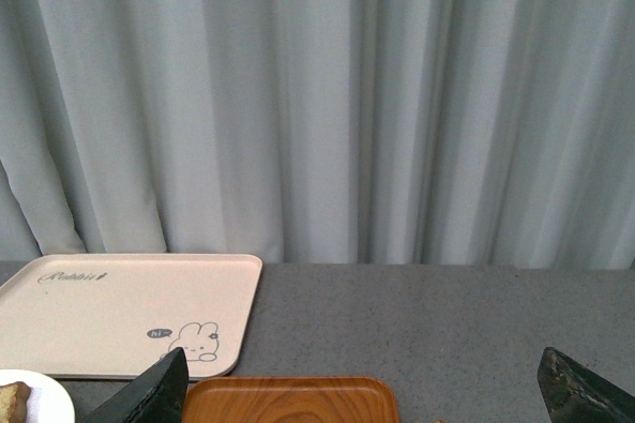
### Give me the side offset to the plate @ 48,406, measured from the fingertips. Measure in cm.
26.9 to the left

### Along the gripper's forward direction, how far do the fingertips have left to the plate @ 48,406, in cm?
20.5

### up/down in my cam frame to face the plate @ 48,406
down

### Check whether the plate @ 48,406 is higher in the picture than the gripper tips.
no

